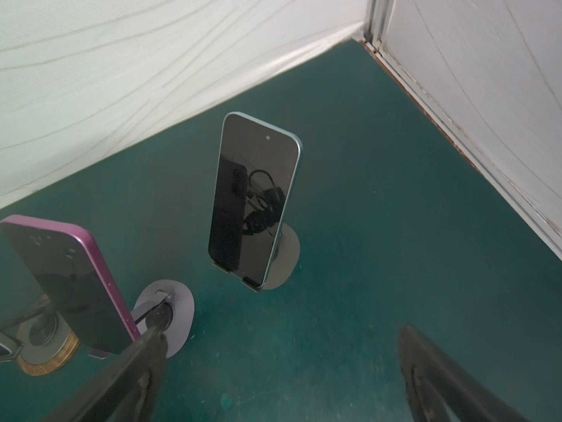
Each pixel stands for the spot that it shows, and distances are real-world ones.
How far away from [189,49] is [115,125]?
17.4 centimetres

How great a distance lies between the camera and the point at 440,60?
353 millimetres

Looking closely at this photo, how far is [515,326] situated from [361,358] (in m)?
0.156

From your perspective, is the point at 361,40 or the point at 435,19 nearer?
the point at 435,19

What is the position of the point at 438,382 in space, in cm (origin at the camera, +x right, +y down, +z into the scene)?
(4.6, 4.7, 7.1)

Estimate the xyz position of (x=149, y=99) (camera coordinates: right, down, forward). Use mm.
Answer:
(-215, -171, 381)

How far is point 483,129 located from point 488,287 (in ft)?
0.693

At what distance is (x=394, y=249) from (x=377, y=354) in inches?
4.28

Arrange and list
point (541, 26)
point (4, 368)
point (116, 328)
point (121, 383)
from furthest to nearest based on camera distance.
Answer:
point (4, 368) > point (541, 26) > point (116, 328) > point (121, 383)

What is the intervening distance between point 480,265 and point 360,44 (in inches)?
14.35

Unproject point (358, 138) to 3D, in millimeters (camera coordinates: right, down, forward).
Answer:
(112, -99, 342)

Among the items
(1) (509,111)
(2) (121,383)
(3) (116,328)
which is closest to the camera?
(2) (121,383)

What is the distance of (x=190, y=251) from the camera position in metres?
0.327

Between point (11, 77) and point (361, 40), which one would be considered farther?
point (361, 40)

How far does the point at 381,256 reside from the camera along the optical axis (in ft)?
0.930

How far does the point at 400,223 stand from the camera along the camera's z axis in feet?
0.962

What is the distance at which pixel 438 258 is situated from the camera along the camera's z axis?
0.897ft

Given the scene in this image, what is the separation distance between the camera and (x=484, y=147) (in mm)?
343

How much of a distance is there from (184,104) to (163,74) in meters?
0.058

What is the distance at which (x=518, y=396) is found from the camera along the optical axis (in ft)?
0.734

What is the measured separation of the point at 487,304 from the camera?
0.251m

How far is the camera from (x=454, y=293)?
0.260 m

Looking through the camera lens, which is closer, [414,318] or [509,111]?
[414,318]
